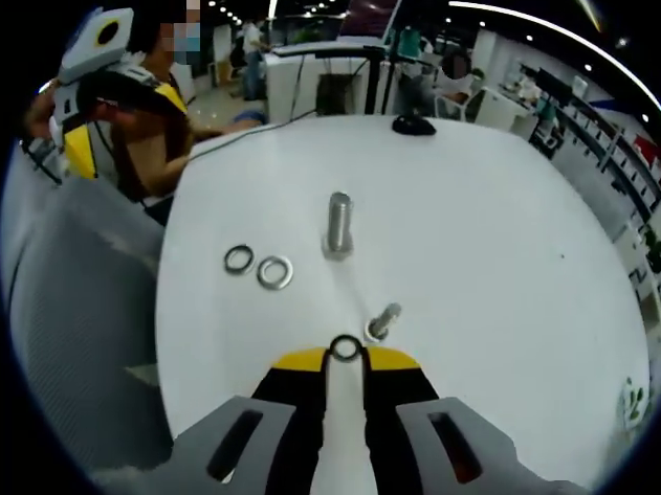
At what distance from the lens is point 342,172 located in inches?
12.16

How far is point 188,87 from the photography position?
2820mm

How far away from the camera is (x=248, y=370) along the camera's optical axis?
154 mm

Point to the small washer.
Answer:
[346,349]

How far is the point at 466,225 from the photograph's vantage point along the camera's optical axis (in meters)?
0.255

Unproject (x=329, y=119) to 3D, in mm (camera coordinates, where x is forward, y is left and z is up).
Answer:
(433, 4, 282)

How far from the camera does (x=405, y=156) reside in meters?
0.348

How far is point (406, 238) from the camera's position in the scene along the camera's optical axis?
0.239 metres

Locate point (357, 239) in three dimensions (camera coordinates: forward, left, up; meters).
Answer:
(0.236, -0.029, 0.009)

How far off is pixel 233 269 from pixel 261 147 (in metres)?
0.251

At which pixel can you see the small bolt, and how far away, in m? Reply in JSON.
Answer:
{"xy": [384, 321], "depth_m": 0.140}

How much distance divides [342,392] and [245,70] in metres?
3.800

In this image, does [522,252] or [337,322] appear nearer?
[337,322]

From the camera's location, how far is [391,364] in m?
0.081

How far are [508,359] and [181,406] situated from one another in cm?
31.8

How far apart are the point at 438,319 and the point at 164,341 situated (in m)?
0.266

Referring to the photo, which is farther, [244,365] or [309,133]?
[309,133]

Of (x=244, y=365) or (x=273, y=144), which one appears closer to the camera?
(x=244, y=365)

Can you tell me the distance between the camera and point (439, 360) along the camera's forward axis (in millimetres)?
159
